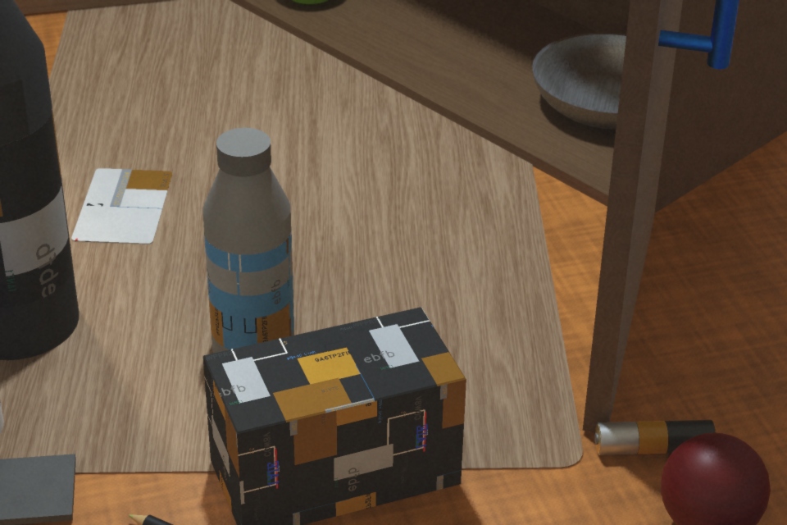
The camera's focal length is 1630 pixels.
How far away does pixel (780, 168) sit from the point where this was shot? (in cm) Number only.
115.6
How much is the distance from the battery near (647, 435) to the bottle near (247, 245)? (in cm) Number only.
24.7
100 cm: is the box near (335, 419) farther than that from the camera?
No
Tell me the distance from the viewpoint to the bottle near (247, 245). (in cm) Number only.
91.4
Determine whether pixel (448, 378) or pixel (38, 16) is closer to the camera.
pixel (448, 378)
Of the two, the battery near (647, 435) and pixel (546, 34), which one is farther back?
pixel (546, 34)
